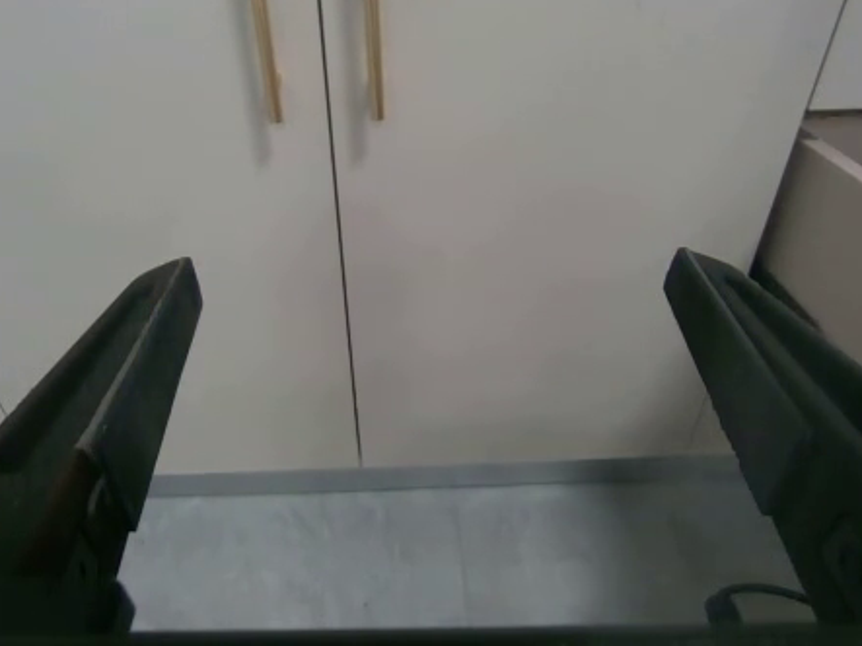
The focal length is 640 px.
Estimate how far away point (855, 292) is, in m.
0.510
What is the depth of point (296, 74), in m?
0.507
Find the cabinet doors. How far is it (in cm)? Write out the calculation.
Pixel: (549, 199)
Edge pixels: (343, 205), (769, 205)
Size in pixels = 769 − 343 = 426 px
Real size ≈ 39.3 cm
Depth = focal length × real size ÷ size in pixels = 640 × 39.3 ÷ 426 = 59.0 cm
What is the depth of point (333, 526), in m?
0.841
